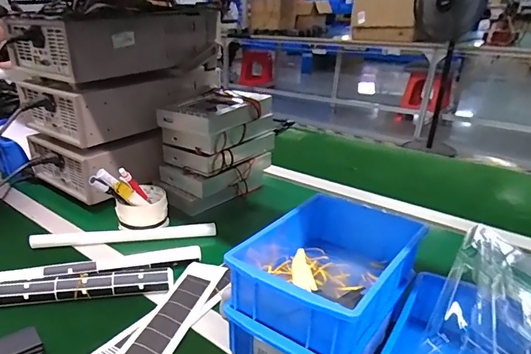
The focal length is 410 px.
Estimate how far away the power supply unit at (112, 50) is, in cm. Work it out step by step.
Opposite edges: (9, 51), (219, 39)
Actual size ≈ 39.2 cm
Apparent size = √((219 - 9)² + (51 - 39)²) = 210 px
Depth = focal length × actual size / apparent size = 410 × 39.2 / 210 = 76.5 cm
